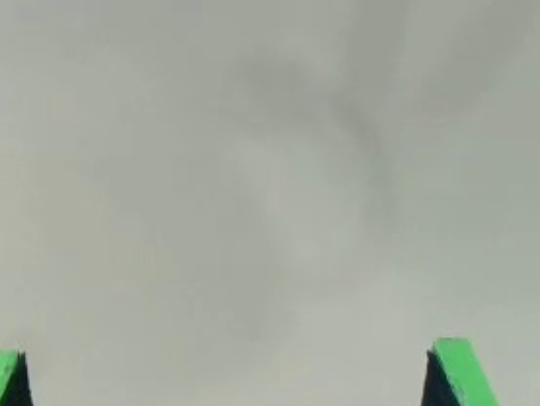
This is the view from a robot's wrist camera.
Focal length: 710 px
Question: I want to know how far the surface at [533, 104] is from the surface at [344, 229].
A) 2.4 centimeters
B) 6.2 centimeters
C) 3.9 centimeters
D) 10.1 centimeters
Answer: D)

Question: Estimate the camera's range to the surface at [340, 108].
A) 47.8 centimeters
B) 29.7 centimeters
C) 11.4 centimeters
D) 18.4 centimeters
Answer: B)

Question: Is the surface at [344, 229] in excess of 10 centimeters from the lens?
A) No
B) Yes
Answer: B)

Question: Range to the surface at [533, 104]?
A) 29.7 centimeters
B) 18.0 centimeters
C) 6.6 centimeters
D) 10.9 centimeters
Answer: A)

Question: i need the depth for the surface at [8, 63]
A) 29.3 centimeters
B) 14.3 centimeters
Answer: A)

Question: 50 centimeters: is the surface at [461, 207] farther than that from the camera?
A) Yes
B) No
Answer: B)

Question: Say the depth of the surface at [63, 323].
A) 131.1 centimeters
B) 31.0 centimeters
C) 63.8 centimeters
Answer: B)

Question: If I'm looking through this camera, how far away is the surface at [102, 209]?
A) 15.8 centimeters
B) 30.3 centimeters
Answer: B)

